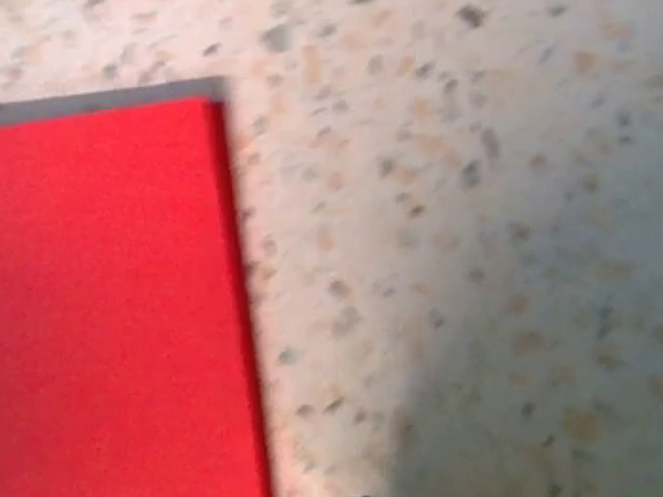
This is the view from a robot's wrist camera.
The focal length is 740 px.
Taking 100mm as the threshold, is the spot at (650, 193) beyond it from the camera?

No.

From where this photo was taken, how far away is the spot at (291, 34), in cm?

9.3cm.

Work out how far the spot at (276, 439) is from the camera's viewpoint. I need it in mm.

111mm.

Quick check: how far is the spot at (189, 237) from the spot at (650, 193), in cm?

6.5cm.

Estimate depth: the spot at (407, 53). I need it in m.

0.084m.

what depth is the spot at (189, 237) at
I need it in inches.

4.3in.

